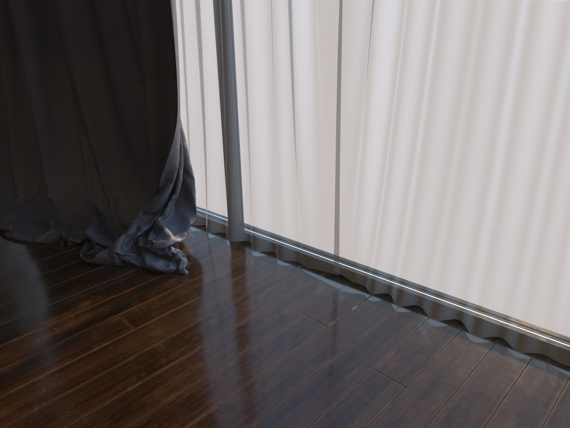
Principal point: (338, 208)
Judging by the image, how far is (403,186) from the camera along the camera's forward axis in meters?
1.84

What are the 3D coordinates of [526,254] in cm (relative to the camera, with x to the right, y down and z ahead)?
(63, 15, 164)

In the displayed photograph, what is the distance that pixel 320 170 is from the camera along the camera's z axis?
2021mm

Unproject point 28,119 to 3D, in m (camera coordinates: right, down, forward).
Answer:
(-1.70, -0.49, 2.67)

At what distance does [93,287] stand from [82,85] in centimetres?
102

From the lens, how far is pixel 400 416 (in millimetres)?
1465

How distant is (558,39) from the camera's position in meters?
1.40

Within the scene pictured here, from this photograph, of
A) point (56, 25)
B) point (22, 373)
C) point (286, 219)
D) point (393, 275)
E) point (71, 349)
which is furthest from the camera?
point (56, 25)

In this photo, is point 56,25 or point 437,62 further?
point 56,25

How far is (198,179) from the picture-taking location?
2.48 meters

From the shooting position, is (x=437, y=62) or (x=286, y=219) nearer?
(x=437, y=62)

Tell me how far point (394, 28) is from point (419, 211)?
638mm

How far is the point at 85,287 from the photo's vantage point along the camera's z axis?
2.05m

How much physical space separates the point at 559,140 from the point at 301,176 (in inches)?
39.3

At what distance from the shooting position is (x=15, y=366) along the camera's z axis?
63.5 inches

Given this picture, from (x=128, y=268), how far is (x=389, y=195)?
48.5 inches

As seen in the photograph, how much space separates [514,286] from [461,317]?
265mm

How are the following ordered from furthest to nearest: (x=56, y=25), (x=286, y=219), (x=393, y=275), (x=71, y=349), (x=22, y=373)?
(x=56, y=25) → (x=286, y=219) → (x=393, y=275) → (x=71, y=349) → (x=22, y=373)

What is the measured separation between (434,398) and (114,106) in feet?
6.58

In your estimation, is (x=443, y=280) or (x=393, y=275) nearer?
(x=443, y=280)

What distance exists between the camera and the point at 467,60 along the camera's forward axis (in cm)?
155

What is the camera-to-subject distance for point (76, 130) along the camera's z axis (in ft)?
8.53

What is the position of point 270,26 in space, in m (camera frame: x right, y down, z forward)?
(-0.27, -0.73, 1.96)
